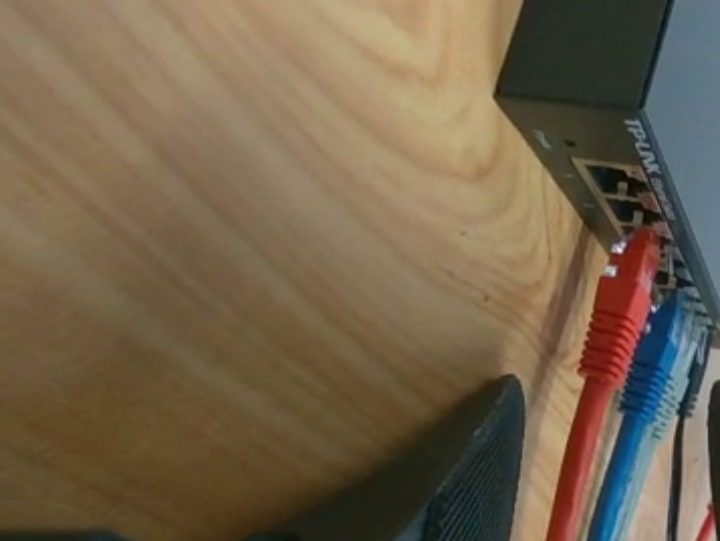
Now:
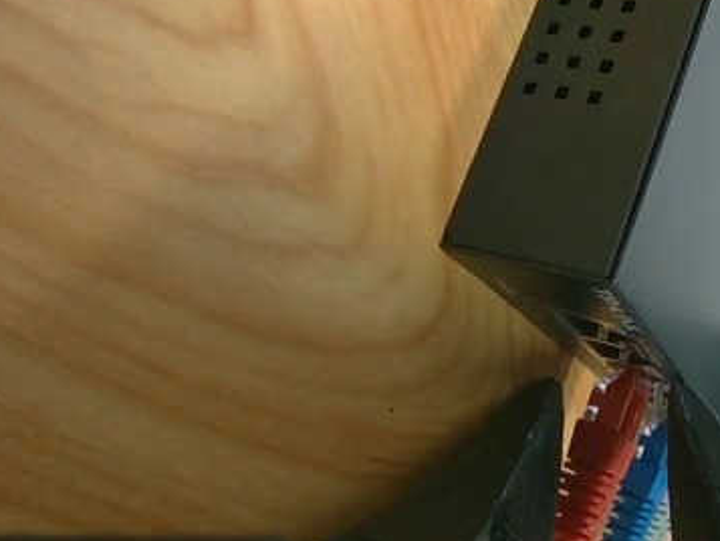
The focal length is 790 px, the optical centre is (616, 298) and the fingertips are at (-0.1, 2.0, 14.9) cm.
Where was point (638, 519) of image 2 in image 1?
[651, 385]
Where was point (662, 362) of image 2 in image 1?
[674, 214]
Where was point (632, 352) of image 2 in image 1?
[647, 206]
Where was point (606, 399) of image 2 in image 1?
[623, 258]
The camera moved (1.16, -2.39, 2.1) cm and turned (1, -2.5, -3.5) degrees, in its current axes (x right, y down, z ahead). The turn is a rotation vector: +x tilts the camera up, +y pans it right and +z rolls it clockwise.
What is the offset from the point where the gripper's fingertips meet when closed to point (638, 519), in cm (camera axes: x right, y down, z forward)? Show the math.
Same point in image 1: (651, 385)
Lens distortion: small
Corrected for the turn = (651, 385) rotated by (-1, 2.5, 3.5) degrees = (680, 402)
Shift in y = 402 - 519 = -117 px
Pixels from centre = 402 - 298 = 104 px
Depth = (focal length * move down - pixels from centre * move ahead) / shift = (790 * (-2.39) - 104 * 2.1) / (-117) = (-1888.1 - 218.4) / (-117) = -2106.5 / (-117) = 18.0 cm
Right of the camera = (x - centre x) * depth / focal length = (638 - 616) * 18.0 / 790 = 0.5 cm
Down from the camera = (y - centre y) * depth / focal length = (519 - 298) * 18.0 / 790 = 5.0 cm
From the fingertips = (right, down, depth) - fingertips = (0.5, 5.0, 18.0) - (-0.1, 2.0, 14.9) = (0.6, 3.0, 3.1) cm
Is that point where the fingertips would close? no
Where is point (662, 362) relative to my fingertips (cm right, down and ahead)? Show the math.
Same point in image 1: (674, 214)
Lens distortion: small
Corrected for the turn = (674, 214) rotated by (-1, 2.5, 3.5) degrees = (713, 232)
Shift in y = 232 - 362 = -130 px
Pixels from centre = 232 - 298 = -66 px
Depth = (focal length * move down - pixels from centre * move ahead) / shift = (790 * (-2.39) - (-66) * 2.1) / (-130) = (-1888.1 - (-138.6)) / (-130) = -1749.5 / (-130) = 13.5 cm
Right of the camera = (x - centre x) * depth / focal length = (662 - 616) * 13.5 / 790 = 0.8 cm
Down from the camera = (y - centre y) * depth / focal length = (362 - 298) * 13.5 / 790 = 1.1 cm
From the fingertips = (right, down, depth) - fingertips = (0.8, 1.1, 13.5) - (-0.1, 2.0, 14.9) = (0.9, -0.9, -1.4) cm
Is that point where the fingertips would close? maybe
